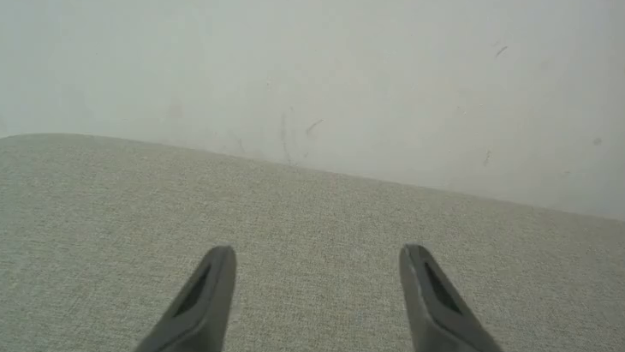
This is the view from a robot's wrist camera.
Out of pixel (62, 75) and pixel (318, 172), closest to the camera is pixel (318, 172).
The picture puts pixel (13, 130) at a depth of 58.4 cm.
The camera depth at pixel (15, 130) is 58.3 cm.
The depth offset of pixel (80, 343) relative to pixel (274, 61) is -30.6 cm.
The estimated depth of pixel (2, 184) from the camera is 32.8 cm.
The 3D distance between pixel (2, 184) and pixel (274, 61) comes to 29.5 cm.
